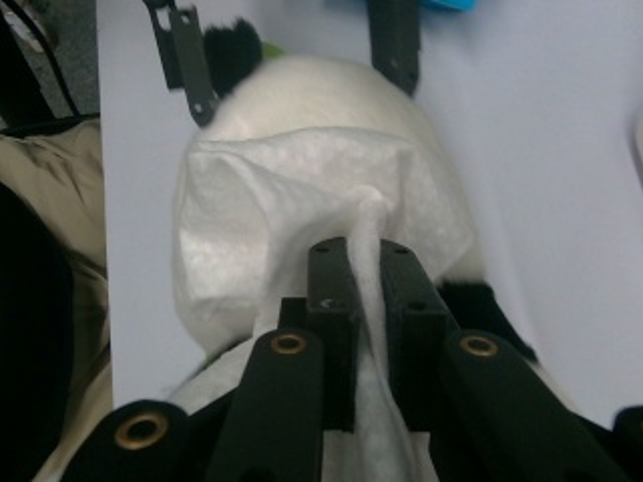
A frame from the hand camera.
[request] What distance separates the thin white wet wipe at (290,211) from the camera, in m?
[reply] about 0.11 metres
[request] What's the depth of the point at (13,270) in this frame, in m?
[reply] about 0.30 metres
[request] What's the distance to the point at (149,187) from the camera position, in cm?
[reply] about 25 centimetres
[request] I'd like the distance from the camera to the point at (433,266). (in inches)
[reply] about 5 inches
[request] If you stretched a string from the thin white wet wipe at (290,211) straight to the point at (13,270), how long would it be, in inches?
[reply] about 11 inches
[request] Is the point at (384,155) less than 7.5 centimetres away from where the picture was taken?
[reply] no
